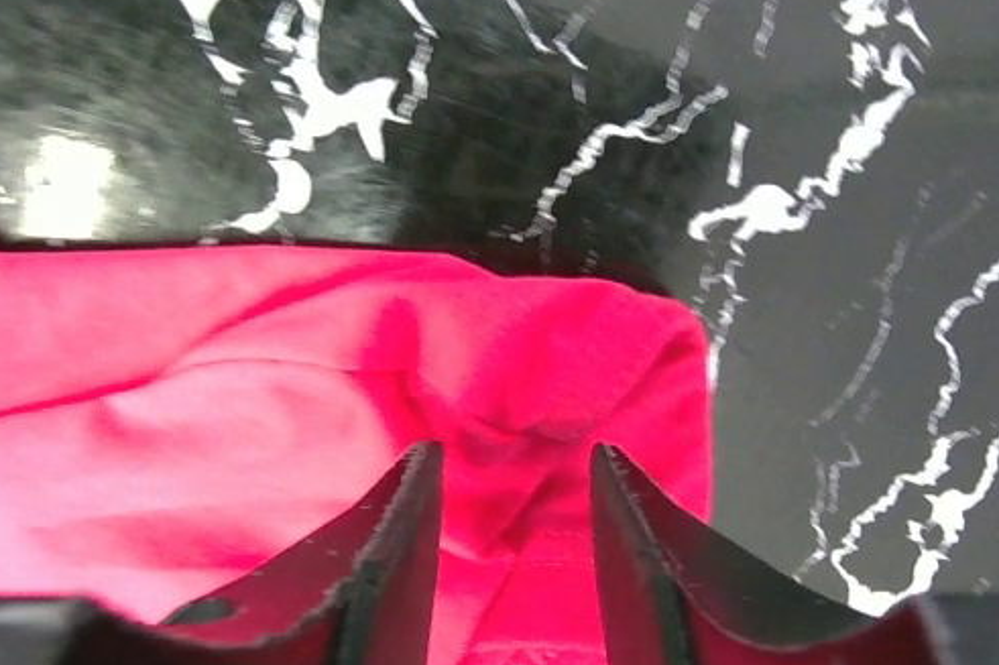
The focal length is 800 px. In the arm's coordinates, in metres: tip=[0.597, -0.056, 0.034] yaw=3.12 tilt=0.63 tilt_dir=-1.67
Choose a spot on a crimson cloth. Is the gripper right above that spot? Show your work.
Crimson cloth: pixel (114, 428)
Spot straight below the gripper: (511, 448)
Error right in the picture ≈ -0.075 m
Error up in the picture ≈ 0.006 m
Picture right, in the arm's axes = (cos(yaw), sin(yaw)) = (cos(3.12), sin(3.12)) = (-1.000, 0.022)
Picture up, in the arm's axes = (-sin(yaw), cos(yaw)) = (-0.022, -1.000)
Move = error right * picture right + error up * picture up = -0.075 * (-1.000, 0.022) + 0.006 * (-0.022, -1.000) = (0.075, -0.008) m
Target = tip + move = (0.597, -0.056) + (0.075, -0.008) = (0.672, -0.064) m
Distance to move = sqrt(0.075^2 + (-0.008)^2) = 0.075 m
Lined up (within 0.02 m)? 0.075 >= 0.02, so no
